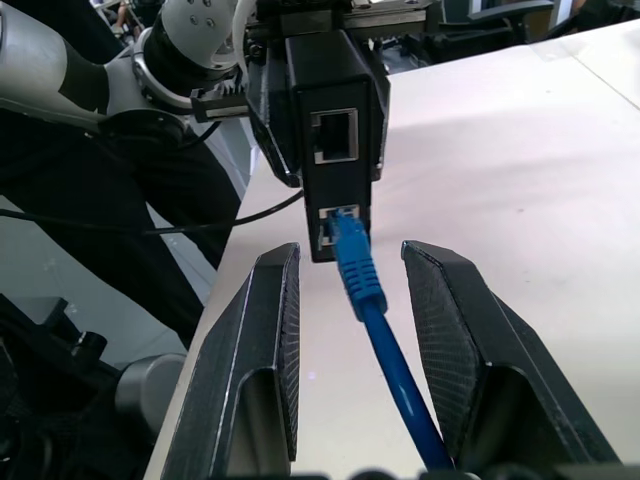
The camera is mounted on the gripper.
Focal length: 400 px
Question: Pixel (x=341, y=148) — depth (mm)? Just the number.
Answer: 116

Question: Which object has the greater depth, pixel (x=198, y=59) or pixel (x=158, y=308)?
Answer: pixel (x=158, y=308)

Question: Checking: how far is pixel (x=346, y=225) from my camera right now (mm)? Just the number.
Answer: 118

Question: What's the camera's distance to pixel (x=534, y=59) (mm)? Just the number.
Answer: 499

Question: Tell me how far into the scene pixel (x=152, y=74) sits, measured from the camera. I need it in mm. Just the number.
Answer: 275

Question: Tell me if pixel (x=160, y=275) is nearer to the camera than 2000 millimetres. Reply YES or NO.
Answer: YES

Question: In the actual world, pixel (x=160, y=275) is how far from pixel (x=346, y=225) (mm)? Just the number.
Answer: 810

